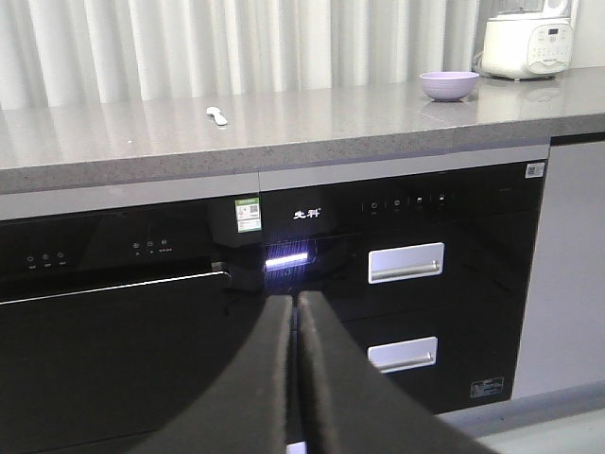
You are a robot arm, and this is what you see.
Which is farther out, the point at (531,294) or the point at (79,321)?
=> The point at (531,294)
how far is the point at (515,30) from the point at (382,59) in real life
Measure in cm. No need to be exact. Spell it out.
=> Thirty-seven centimetres
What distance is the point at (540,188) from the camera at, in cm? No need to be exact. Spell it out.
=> Ninety-six centimetres
